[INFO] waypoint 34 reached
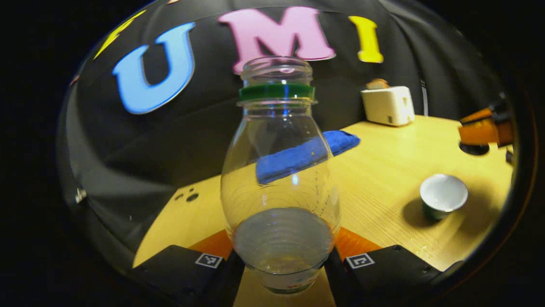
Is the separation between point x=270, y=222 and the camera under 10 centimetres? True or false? True
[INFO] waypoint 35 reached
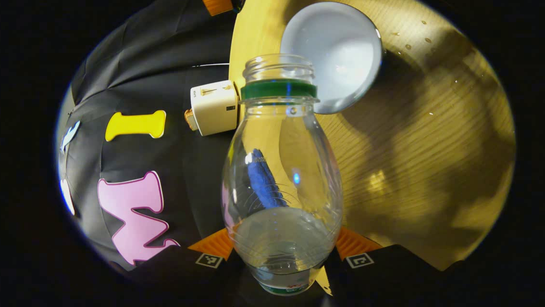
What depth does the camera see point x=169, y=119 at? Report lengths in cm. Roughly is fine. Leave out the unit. 48
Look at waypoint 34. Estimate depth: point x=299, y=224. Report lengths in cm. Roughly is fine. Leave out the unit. 7
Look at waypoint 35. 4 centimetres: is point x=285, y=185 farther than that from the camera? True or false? True
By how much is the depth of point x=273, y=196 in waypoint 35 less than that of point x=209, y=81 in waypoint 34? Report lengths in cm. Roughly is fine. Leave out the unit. 30
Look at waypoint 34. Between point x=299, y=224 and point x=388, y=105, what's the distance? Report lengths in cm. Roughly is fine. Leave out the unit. 54
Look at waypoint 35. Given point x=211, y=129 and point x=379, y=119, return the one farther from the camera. point x=211, y=129
